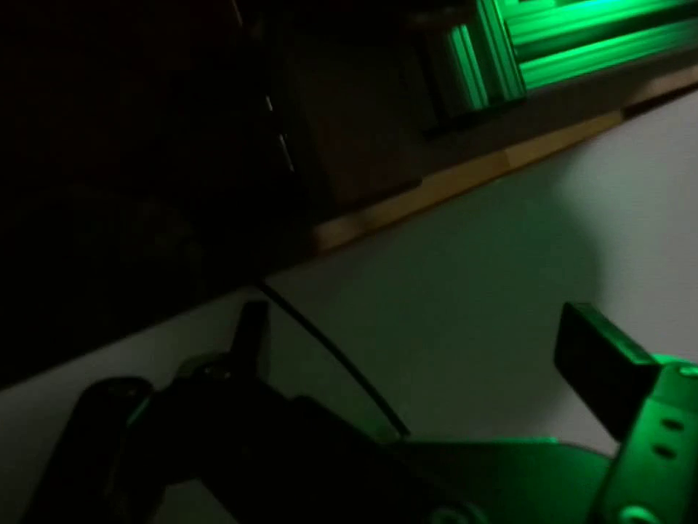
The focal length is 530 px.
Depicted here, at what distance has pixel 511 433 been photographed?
29.0cm

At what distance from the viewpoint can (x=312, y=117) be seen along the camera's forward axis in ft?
0.80

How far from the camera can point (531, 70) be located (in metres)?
0.26

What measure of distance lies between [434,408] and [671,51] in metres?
0.24

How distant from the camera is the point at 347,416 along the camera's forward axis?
249mm

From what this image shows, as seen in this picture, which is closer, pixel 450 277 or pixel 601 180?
pixel 450 277

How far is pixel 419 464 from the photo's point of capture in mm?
84

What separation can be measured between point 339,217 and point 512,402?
0.452 feet

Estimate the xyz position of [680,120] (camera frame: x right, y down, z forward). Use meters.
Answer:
(0.219, -0.094, 0.373)

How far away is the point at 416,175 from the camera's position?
10.55 inches

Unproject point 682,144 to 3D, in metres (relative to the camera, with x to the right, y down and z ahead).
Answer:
(0.220, -0.078, 0.372)

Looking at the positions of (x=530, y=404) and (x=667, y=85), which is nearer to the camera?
(x=530, y=404)

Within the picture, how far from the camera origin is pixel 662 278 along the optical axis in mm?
353

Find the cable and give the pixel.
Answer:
(342, 357)

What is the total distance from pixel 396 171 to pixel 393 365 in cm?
9.5

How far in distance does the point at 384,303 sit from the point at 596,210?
157 millimetres

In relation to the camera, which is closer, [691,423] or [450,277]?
[691,423]

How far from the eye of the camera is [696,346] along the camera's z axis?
0.36 metres
